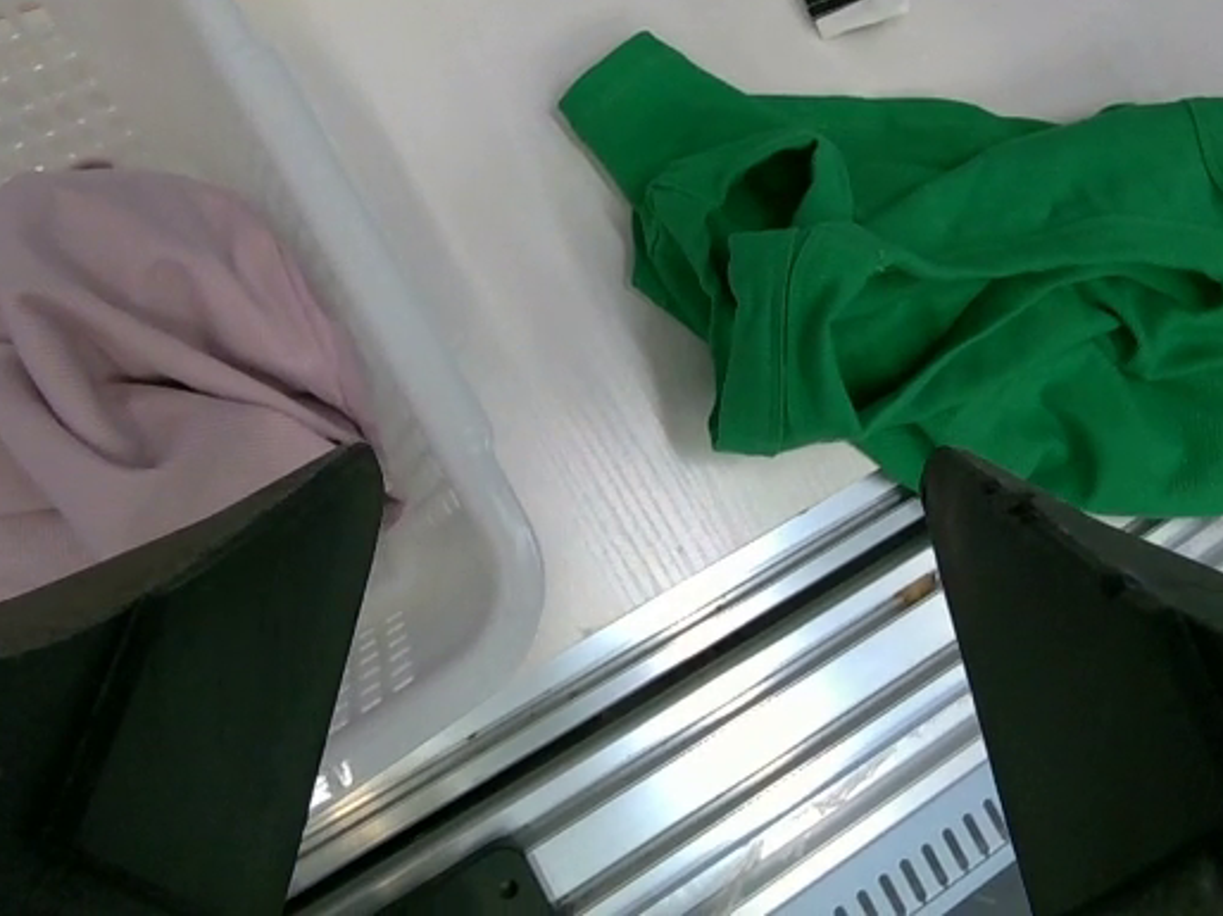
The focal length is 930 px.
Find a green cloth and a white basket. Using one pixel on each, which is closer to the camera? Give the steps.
Green cloth: pixel (888, 291), depth ≈ 37.3 cm
White basket: pixel (67, 41), depth ≈ 29.7 cm
Comparison: 29.7 < 37.3
Closer: white basket
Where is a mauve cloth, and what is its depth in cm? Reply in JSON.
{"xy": [127, 358], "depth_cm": 25.6}
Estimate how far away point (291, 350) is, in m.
0.283
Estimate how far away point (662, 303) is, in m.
0.393
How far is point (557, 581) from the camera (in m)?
0.368
